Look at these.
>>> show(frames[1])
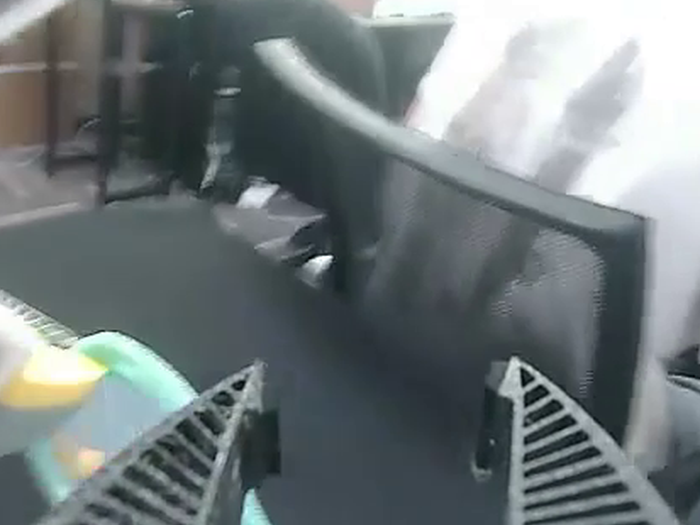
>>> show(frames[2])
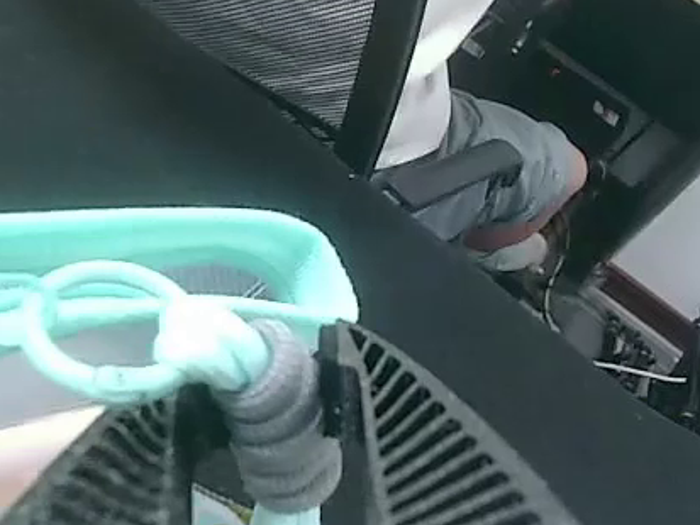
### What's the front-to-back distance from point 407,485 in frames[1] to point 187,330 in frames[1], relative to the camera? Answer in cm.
Looks like 10.3 cm.

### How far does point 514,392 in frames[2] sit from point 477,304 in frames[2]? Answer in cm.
About 6.2 cm, straight-line.

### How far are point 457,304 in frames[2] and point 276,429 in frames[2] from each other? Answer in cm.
35.2 cm

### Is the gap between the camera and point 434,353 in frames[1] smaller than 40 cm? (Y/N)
N.

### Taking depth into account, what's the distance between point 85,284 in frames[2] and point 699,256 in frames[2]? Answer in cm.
Estimated: 152.6 cm.

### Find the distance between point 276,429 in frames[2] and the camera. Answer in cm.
Around 12.6 cm.

